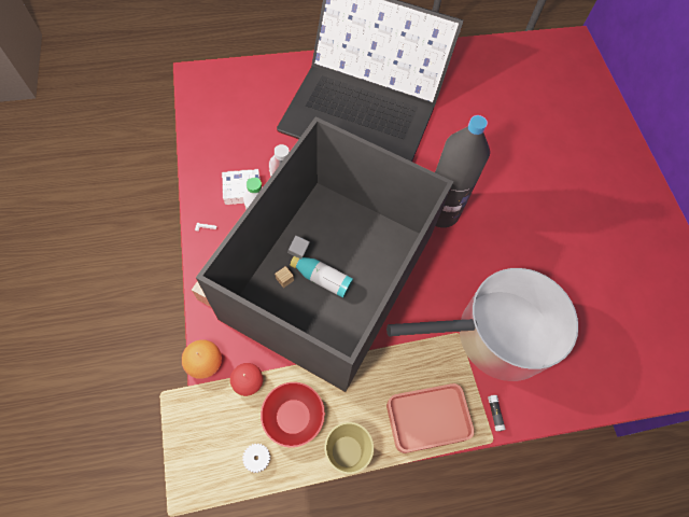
### need distance the bottle seen at (x=323, y=275) to the tray seen at (x=429, y=418)
(1) 20 inches
(2) 28 inches
(3) 14 inches
(3)

### Is the point at (x=371, y=234) in excess of 100 inches from the lens?
(1) No
(2) Yes
(1)

### how far away is the pot seen at (x=510, y=325) from the cup seen at (x=349, y=448)
(1) 30 inches
(2) 9 inches
(3) 54 inches
(4) 16 inches
(4)

### What's the camera's distance to the tray seen at (x=429, y=418)?
(1) 77 inches
(2) 40 inches
(3) 20 inches
(2)

### What's the camera depth reading for the cup seen at (x=349, y=448)?
(1) 38 inches
(2) 70 inches
(3) 231 inches
(4) 127 inches
(1)

### From the camera's point of view, is the point at (x=617, y=189) or the bottle seen at (x=323, y=275) farther away?
(1) the bottle seen at (x=323, y=275)
(2) the point at (x=617, y=189)
(2)

### distance from camera to the pot seen at (x=510, y=325)?
(1) 14 inches
(2) 77 inches
(3) 24 inches
(4) 43 inches
(4)

